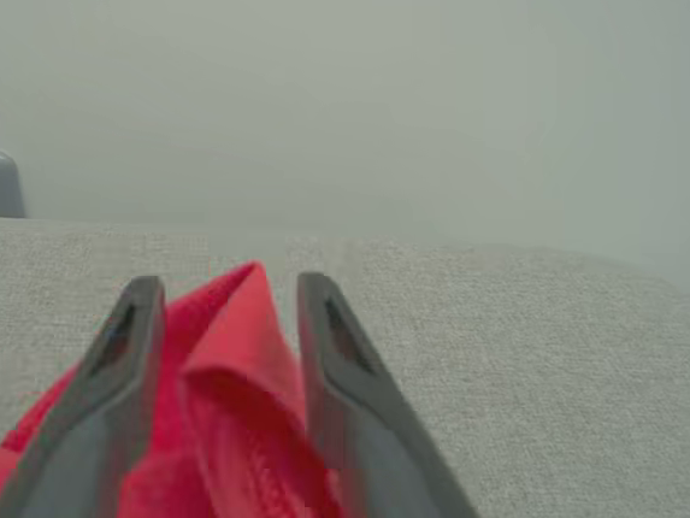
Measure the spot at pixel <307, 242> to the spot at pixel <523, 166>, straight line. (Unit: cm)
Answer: 39.9 centimeters.
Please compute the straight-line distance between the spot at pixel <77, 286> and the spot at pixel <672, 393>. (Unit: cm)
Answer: 29.7 centimeters.
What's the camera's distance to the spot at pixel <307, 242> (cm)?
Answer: 36.5 centimeters.
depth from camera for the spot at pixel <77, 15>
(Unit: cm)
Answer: 48.8 centimeters.
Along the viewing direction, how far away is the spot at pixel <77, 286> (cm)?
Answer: 28.0 centimeters.
